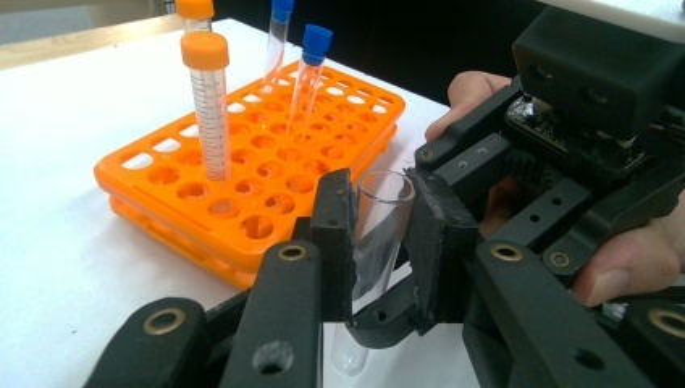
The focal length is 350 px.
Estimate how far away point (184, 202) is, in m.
0.194
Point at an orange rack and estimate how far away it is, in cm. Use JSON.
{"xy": [220, 220], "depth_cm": 19.0}
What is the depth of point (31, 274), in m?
0.198
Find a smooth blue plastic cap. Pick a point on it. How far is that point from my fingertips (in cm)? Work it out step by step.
Where the fingertips would meet: pixel (372, 217), depth ≈ 11.4 cm
Smooth blue plastic cap: pixel (317, 36), depth ≈ 19.9 cm
Forward = object depth − fingertip depth = 19.9 − 11.4 = 8.5 cm
Right of the fingertips ≈ -2.4 cm
Down from the fingertips ≈ -9.7 cm
Straight-line distance = √(forward² + right² + down²) = √(8.5² + (-2.4)² + (-9.7)²) = 13.1 cm
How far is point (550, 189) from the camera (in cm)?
12.1
